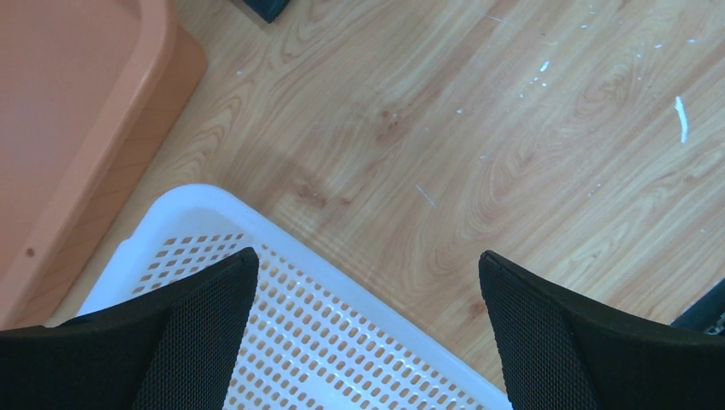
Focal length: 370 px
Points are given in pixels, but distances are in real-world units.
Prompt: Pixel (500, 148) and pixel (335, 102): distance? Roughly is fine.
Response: 136 mm

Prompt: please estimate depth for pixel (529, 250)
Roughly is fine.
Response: 295 mm

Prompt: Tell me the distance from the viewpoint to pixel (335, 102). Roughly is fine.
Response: 300 mm

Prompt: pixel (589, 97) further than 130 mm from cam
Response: yep

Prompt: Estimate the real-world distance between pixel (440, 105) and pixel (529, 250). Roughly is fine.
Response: 136 mm

